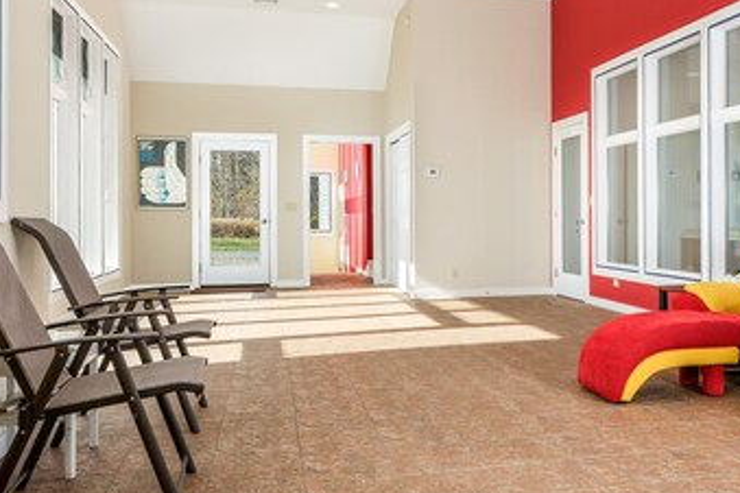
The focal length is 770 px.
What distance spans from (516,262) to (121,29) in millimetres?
5880

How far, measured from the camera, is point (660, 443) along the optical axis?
131 inches

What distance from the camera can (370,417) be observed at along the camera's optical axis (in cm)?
403

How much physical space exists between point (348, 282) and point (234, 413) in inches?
331

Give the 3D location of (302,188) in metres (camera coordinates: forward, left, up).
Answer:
(11.96, 0.97, 0.86)

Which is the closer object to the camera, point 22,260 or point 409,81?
point 22,260

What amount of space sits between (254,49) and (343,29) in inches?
51.3

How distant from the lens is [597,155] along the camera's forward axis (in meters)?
8.56

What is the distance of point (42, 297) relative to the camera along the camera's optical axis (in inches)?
174

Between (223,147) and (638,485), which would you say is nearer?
(638,485)

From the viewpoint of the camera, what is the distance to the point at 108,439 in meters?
3.83

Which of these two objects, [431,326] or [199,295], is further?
[199,295]

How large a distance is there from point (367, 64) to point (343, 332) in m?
5.73

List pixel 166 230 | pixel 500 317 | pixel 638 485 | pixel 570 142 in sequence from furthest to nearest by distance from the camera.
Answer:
pixel 166 230, pixel 570 142, pixel 500 317, pixel 638 485

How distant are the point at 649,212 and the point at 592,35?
7.66 feet

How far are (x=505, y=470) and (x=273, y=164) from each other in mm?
9263

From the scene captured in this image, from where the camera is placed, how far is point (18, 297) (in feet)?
10.4

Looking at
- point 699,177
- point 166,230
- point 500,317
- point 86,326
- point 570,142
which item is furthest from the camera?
point 166,230

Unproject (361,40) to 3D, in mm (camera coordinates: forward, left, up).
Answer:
(11255, 83, 2928)

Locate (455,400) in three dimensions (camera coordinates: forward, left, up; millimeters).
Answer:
(4328, -486, -869)

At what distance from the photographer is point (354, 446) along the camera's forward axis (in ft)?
11.6

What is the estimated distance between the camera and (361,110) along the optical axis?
12.1 metres

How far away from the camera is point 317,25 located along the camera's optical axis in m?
11.0
